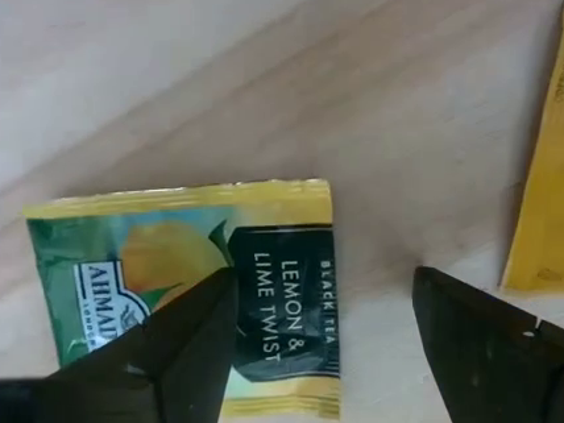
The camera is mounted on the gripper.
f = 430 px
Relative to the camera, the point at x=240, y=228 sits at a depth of 10.0 centimetres.
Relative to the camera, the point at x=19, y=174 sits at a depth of 10.7 centimetres.
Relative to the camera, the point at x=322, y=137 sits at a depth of 10.0 centimetres.
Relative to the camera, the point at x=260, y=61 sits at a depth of 9.7 centimetres.
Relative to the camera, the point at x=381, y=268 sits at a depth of 10.6 centimetres.
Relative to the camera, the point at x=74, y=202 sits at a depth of 10.3 centimetres.
